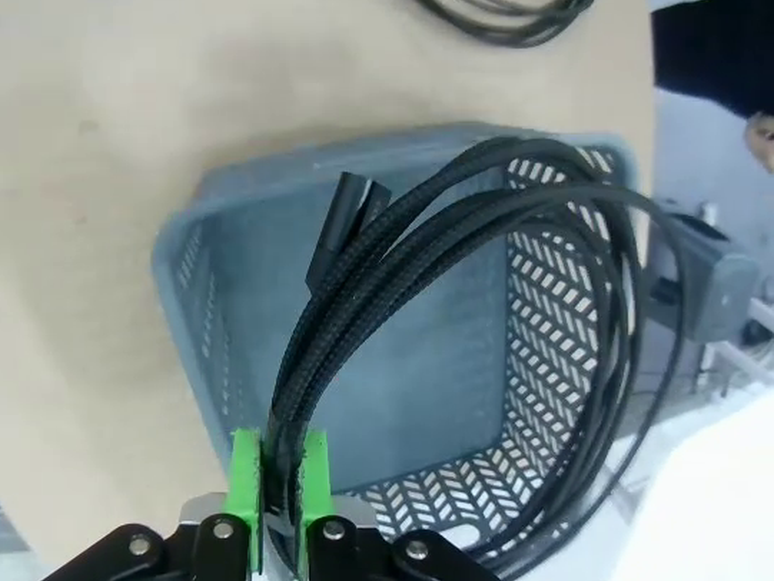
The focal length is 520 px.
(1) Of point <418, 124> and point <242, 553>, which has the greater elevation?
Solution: Point <242, 553>.
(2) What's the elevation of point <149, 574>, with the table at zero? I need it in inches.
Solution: 9.9 inches.
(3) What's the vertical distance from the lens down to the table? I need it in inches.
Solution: 12.3 inches.
